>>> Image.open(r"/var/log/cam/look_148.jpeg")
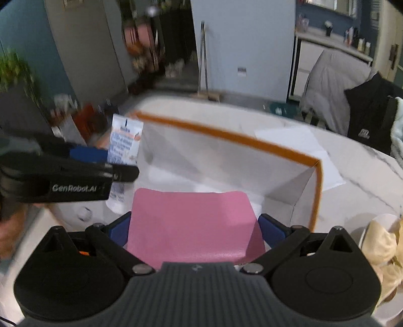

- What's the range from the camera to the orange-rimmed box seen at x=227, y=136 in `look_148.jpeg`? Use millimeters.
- Around 239 millimeters.
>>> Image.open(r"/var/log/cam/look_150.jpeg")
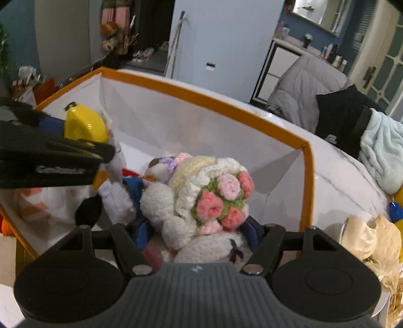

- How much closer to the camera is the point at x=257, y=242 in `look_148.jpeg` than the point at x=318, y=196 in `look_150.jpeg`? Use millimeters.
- 177 millimeters.
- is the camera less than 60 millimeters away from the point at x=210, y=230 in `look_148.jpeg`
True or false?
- False.
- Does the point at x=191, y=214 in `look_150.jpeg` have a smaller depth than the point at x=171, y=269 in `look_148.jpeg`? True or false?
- False.
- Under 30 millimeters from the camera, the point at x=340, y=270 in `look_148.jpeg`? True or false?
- False.
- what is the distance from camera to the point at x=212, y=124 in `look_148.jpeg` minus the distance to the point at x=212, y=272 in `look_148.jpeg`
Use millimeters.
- Around 347 millimeters.
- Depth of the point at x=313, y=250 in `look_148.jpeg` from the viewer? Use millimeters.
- Around 80 millimeters.
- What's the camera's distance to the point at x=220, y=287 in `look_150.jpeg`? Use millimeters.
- Around 49 millimeters.
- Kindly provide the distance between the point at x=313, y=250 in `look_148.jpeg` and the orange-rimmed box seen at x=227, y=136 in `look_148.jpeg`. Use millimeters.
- Around 184 millimeters.
